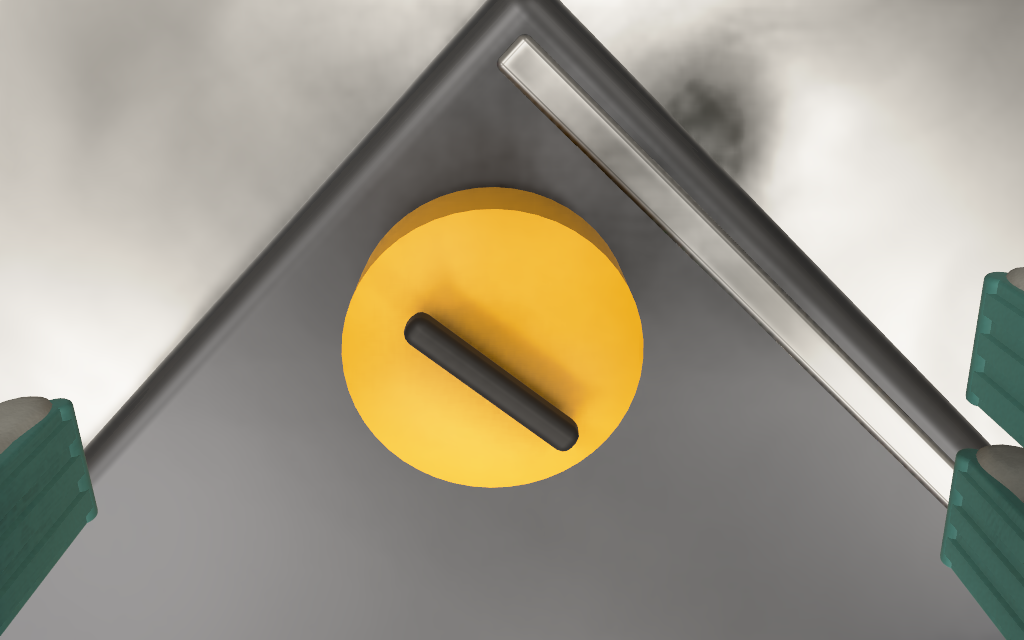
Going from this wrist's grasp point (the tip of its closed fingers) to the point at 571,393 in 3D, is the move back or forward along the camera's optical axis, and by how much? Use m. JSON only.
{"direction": "forward", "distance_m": 0.028}

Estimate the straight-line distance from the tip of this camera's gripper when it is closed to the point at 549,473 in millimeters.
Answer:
41

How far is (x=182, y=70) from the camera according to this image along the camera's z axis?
18.0 centimetres

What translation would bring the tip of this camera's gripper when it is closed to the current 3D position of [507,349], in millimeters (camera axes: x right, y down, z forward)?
(-2, -11, 25)

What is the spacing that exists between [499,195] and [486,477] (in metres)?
0.050

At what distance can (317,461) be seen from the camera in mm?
195

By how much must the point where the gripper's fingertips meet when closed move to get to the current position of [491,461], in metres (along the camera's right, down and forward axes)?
(-0.005, 0.008, 0.034)

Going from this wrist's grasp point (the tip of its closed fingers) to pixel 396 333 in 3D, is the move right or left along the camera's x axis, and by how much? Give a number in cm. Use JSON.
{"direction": "left", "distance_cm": 2.0}

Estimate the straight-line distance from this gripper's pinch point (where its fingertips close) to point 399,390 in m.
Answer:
0.034

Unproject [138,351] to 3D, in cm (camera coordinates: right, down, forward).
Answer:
(-8.0, 0.7, 20.0)

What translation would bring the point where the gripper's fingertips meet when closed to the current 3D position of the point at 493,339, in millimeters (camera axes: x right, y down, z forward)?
(-4, -13, 24)

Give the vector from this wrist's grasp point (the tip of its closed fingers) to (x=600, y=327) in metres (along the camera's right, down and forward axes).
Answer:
(0.013, -0.015, 0.026)

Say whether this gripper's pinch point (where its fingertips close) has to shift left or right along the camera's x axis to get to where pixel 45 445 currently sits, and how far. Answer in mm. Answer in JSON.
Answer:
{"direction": "left", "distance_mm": 60}

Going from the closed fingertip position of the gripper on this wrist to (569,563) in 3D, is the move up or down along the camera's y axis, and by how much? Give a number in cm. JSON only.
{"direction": "down", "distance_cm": 3.7}

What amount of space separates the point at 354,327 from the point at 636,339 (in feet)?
0.157

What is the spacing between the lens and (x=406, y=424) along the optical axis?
16.0cm

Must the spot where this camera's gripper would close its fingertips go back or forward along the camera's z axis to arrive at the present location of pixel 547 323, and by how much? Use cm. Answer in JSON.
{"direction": "forward", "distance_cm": 2.3}

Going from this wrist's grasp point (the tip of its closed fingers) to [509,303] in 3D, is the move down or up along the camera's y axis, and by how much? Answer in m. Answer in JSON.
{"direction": "up", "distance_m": 0.019}

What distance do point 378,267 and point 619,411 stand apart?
0.049 metres

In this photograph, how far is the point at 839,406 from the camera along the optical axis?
0.633 ft
